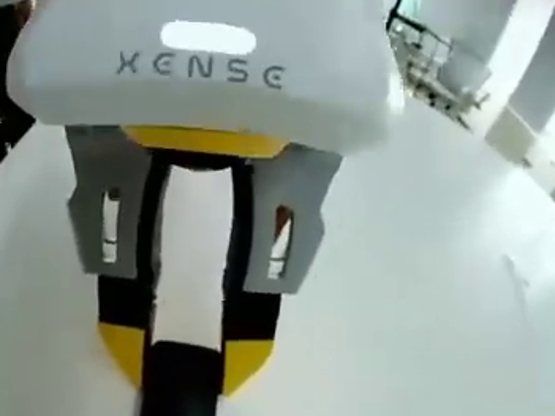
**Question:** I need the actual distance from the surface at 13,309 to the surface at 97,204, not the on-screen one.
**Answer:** 11 centimeters

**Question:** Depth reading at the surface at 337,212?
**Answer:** 29 centimeters

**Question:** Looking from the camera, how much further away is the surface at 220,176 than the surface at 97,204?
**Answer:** 17 centimeters

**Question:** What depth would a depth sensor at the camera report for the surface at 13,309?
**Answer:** 14 centimeters

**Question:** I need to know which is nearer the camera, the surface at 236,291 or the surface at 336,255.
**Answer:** the surface at 236,291

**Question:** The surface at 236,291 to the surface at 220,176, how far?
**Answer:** 17 centimeters

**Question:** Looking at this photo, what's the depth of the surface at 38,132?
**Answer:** 26 centimeters

